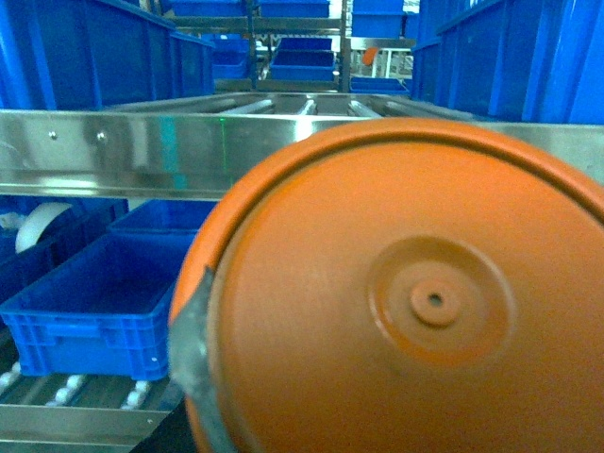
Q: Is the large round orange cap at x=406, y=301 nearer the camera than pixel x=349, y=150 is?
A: Yes
